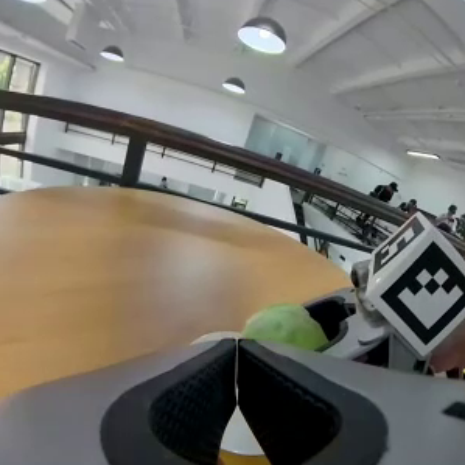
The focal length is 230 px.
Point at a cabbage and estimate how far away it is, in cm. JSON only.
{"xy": [285, 328], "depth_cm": 19.6}
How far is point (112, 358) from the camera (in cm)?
21.9
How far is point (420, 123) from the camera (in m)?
5.079
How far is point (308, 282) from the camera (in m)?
0.529
